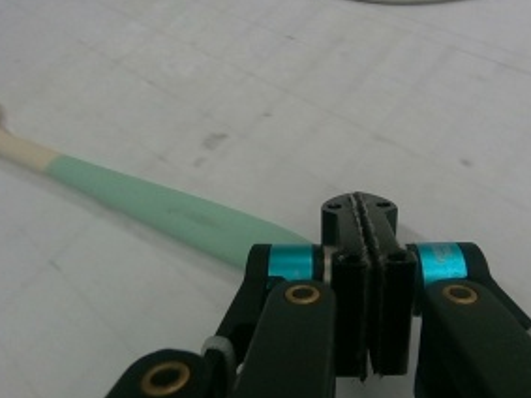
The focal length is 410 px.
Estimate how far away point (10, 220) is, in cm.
14.0
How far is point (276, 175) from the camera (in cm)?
13.1
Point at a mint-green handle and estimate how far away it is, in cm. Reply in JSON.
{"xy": [220, 229], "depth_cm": 12.3}
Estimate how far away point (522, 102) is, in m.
0.129
